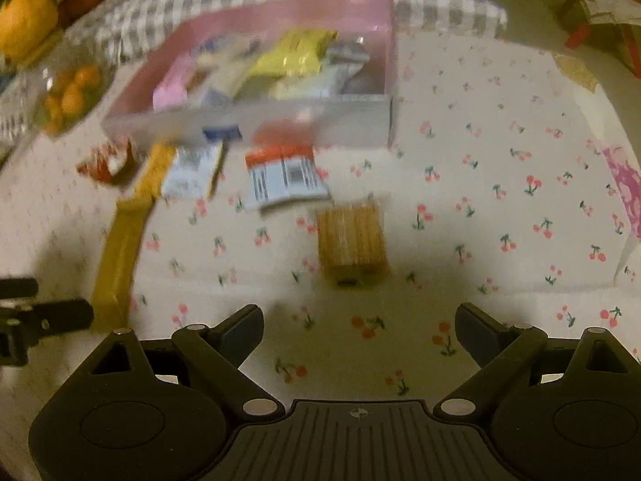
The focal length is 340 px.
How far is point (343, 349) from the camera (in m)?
0.170
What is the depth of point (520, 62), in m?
0.301
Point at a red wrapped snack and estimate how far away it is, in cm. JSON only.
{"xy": [105, 164], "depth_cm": 22.2}
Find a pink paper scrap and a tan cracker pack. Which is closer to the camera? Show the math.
Pink paper scrap: at (631, 196), depth ~ 20.8 cm
Tan cracker pack: at (353, 245), depth ~ 17.8 cm
Compare the depths: 17.8 < 20.8
Closer to the camera: tan cracker pack
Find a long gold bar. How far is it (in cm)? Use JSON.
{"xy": [117, 258], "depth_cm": 19.4}
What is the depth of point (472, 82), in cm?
27.9
